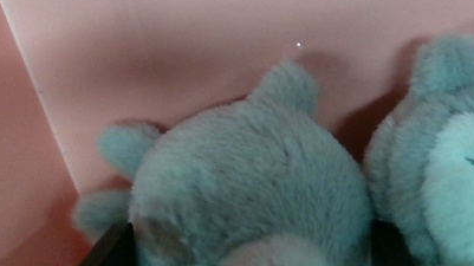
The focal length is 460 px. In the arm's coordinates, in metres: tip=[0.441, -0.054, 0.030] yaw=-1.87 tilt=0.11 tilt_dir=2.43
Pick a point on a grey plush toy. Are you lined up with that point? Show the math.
Grey plush toy: at (247, 208)
Spot straight below the gripper: (252, 235)
Error right in the picture ≈ 0.002 m
Error up in the picture ≈ 0.028 m
Picture right, in the arm's axes = (cos(yaw), sin(yaw)) = (cos(-1.87), sin(-1.87)) = (-0.295, -0.956)
Picture up, in the arm's axes = (-sin(yaw), cos(yaw)) = (0.956, -0.295)
Move = error right × picture right + error up × picture up = 0.002 × (-0.295, -0.956) + 0.028 × (0.956, -0.295) = (0.026, -0.010) m
Goal = tip + move = (0.441, -0.054) + (0.026, -0.010) = (0.467, -0.064) m
Length of the move = √(0.026² + (-0.010)²) = 0.028 m
Lined up (within 0.02 m)? 0.028 ≥ 0.02, so no
